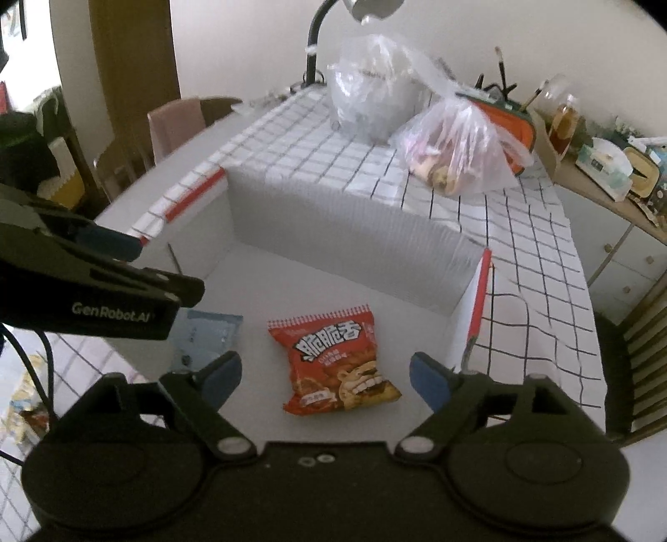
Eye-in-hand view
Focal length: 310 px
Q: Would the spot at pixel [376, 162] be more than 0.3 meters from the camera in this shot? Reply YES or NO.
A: YES
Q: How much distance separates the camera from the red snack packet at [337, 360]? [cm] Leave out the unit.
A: 25.3
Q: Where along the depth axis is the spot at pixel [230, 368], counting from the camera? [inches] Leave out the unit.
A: 4.5
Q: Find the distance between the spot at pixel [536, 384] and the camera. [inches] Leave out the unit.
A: 2.9
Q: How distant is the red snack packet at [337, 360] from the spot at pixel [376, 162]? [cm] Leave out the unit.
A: 39.4
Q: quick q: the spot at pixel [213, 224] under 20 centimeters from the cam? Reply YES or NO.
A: NO
